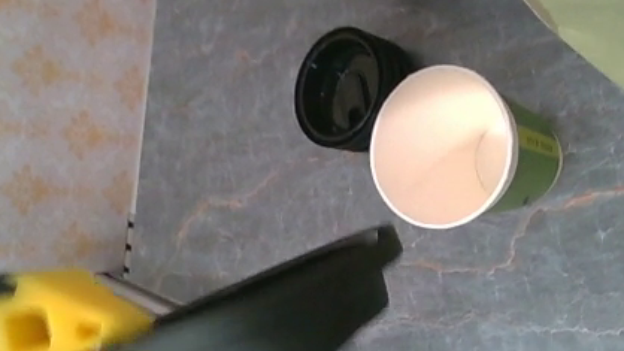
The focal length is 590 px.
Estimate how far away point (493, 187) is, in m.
0.41
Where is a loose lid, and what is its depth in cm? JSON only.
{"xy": [344, 87], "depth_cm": 44.8}
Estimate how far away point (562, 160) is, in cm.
38.1
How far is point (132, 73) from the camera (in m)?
0.77
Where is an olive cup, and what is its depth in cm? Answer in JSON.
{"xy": [450, 147], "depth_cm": 39.3}
